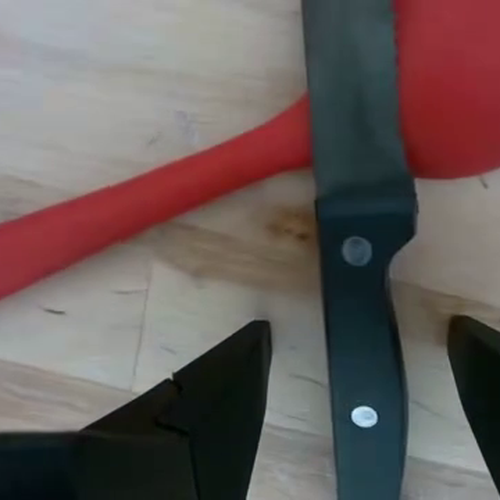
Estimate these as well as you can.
According to the wrist camera, the red spoon seen at (281, 125) sits relative to the claw's center line at 4.9 cm up.
The end effector reaches the black-handled knife seen at (354, 238) with its fingertips after moving 0.2 cm to the left, 2.9 cm up and 1.6 cm back.
The distance from the camera to the red spoon seen at (281, 125) is 8.7 cm.
